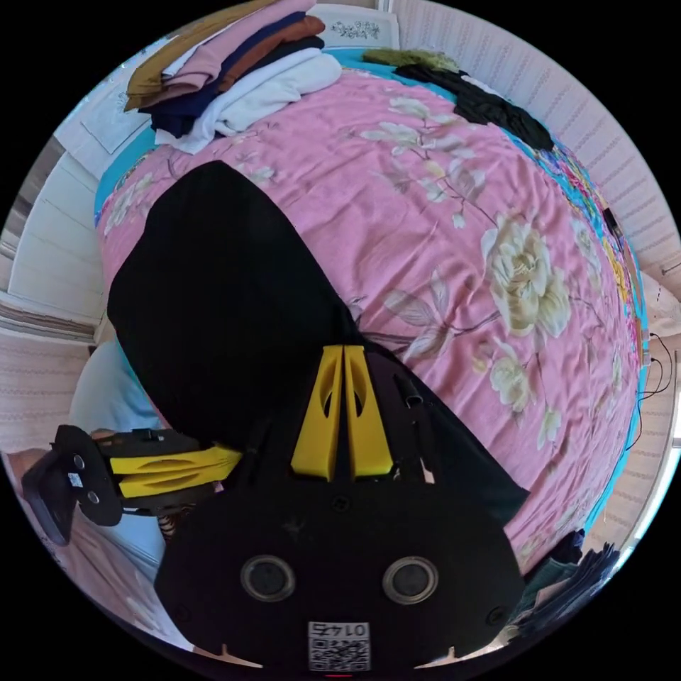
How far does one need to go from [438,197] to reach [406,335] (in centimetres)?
19.8

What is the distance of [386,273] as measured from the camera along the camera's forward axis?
0.612 feet

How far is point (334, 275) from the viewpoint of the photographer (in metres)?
0.18

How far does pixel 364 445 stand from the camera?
0.07m

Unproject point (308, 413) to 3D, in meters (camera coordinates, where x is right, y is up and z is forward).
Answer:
(-0.013, -0.026, 0.077)

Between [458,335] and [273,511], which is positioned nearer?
[273,511]

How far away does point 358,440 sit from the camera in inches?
2.64

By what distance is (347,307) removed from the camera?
174 mm

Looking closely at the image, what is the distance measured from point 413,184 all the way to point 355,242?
0.436 ft

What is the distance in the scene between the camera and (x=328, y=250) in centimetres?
18.8

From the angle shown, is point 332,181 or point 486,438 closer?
point 486,438

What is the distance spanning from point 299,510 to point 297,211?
25.1cm

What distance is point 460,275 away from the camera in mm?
188

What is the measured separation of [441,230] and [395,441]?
0.780 feet

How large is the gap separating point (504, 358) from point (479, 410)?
6.4cm

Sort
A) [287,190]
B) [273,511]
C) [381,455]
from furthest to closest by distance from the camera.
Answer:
[287,190] > [381,455] > [273,511]

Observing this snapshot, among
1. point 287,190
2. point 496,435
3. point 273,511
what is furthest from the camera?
point 287,190

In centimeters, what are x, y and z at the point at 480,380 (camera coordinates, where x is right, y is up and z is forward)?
(14.1, -3.3, 17.3)

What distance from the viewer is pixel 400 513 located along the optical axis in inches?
1.60

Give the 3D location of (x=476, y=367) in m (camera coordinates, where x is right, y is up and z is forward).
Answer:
(0.136, -0.019, 0.175)

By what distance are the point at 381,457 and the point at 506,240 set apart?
0.31m

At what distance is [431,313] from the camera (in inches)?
7.23

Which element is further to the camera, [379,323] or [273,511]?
[379,323]
